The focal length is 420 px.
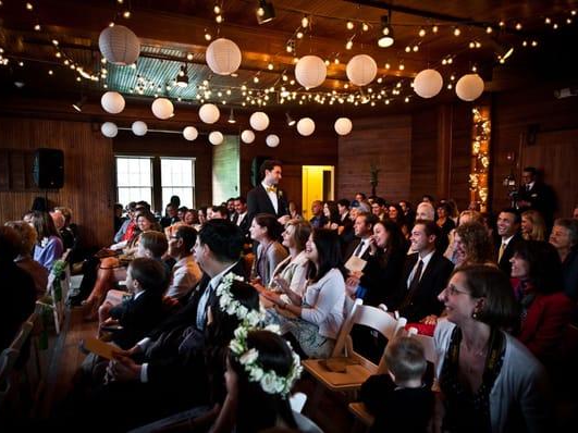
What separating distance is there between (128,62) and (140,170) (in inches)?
414

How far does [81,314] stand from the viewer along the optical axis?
17.5ft

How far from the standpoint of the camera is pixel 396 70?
6360 mm

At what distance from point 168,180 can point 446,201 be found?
9667 mm

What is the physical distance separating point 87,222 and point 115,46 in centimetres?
710

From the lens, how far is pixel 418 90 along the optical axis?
15.4 ft

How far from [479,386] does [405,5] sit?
4.32 metres

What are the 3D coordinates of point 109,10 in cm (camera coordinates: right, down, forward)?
(-200, -230, 470)

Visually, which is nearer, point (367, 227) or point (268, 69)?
point (367, 227)

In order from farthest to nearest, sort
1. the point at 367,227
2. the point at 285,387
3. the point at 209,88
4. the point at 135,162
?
1. the point at 135,162
2. the point at 209,88
3. the point at 367,227
4. the point at 285,387

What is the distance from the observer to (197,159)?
46.1 feet

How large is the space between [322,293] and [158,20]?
391 centimetres

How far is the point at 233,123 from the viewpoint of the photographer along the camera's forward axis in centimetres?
1101

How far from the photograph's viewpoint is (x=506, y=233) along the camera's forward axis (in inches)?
154

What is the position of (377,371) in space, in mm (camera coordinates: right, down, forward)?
(508, 894, 2402)

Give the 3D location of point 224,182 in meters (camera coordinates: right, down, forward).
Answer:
(-1.99, -1.06, 13.00)

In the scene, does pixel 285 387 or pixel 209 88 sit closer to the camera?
pixel 285 387

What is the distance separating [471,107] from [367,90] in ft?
8.12

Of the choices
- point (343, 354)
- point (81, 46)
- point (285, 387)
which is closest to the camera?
point (285, 387)

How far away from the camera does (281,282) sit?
2.88 meters

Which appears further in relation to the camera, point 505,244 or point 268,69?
point 268,69

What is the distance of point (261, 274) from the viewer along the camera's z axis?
413cm

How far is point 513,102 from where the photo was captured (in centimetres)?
831
